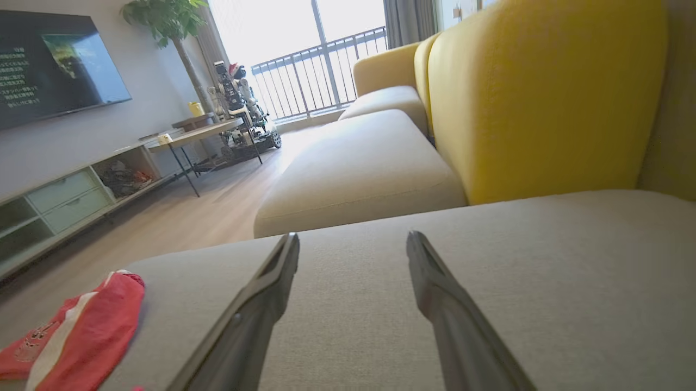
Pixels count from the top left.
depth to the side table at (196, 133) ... 7.3 ft
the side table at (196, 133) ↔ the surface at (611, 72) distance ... 8.3 ft
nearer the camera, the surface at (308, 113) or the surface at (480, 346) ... The surface at (480, 346)
